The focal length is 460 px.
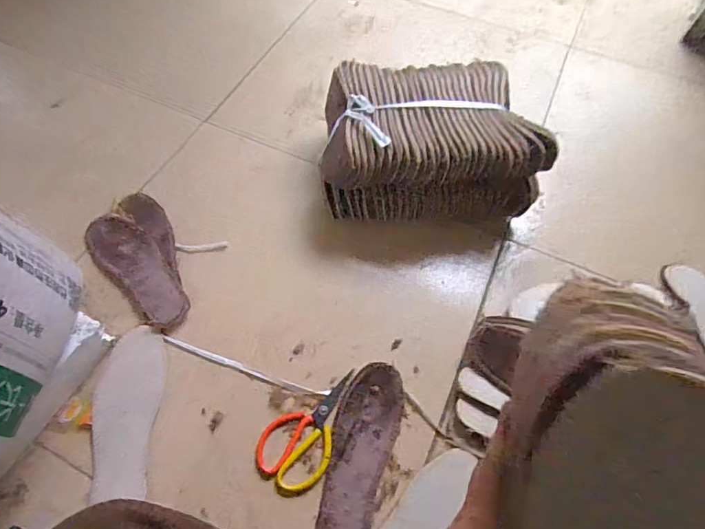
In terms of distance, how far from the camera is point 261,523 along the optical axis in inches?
21.66

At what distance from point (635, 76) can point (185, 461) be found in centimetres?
117.1

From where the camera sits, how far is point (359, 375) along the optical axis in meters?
0.644

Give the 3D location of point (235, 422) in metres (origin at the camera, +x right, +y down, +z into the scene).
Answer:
(-0.156, 0.208, 0.602)

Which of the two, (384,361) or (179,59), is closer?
(384,361)

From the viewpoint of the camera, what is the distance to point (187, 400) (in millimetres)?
613

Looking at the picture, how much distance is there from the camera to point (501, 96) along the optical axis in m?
0.765

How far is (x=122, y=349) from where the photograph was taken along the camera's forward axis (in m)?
0.633

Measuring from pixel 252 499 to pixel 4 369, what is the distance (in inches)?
12.47

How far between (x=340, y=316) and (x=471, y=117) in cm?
36.4

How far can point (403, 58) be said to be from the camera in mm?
1049

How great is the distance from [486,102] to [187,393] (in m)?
0.628

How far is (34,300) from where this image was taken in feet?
1.553

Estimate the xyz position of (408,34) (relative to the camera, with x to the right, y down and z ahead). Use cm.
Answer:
(12.9, -54.3, 110.5)

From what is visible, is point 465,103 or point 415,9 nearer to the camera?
point 465,103

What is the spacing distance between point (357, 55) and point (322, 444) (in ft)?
2.731

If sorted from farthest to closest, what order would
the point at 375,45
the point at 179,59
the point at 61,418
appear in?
1. the point at 375,45
2. the point at 179,59
3. the point at 61,418

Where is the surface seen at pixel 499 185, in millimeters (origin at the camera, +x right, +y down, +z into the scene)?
(221, -121, 731)

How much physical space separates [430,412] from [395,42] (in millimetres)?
842

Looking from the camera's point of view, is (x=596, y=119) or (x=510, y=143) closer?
(x=510, y=143)

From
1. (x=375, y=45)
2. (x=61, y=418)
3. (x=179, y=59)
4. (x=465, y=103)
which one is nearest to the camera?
(x=61, y=418)

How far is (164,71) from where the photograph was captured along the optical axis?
36.40 inches

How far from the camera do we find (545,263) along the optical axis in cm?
77.3
